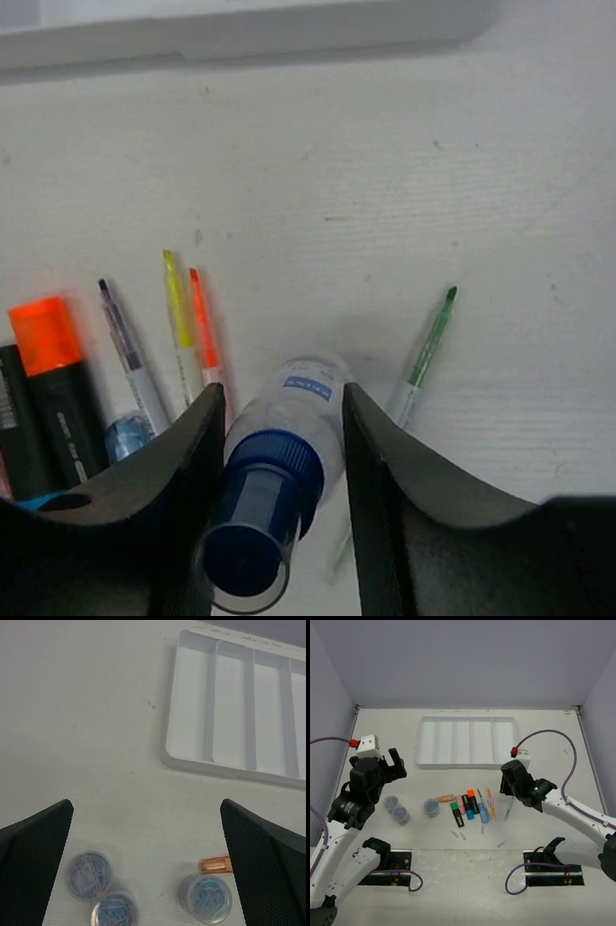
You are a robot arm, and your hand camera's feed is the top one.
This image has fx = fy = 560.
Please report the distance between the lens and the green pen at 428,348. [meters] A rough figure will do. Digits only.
0.24
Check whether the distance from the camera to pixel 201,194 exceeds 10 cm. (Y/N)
Y.
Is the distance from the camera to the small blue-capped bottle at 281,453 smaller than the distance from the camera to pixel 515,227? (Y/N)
Y.
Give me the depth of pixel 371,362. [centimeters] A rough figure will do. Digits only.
25
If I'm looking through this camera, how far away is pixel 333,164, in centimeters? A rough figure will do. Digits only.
24
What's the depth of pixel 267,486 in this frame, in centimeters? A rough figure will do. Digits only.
11
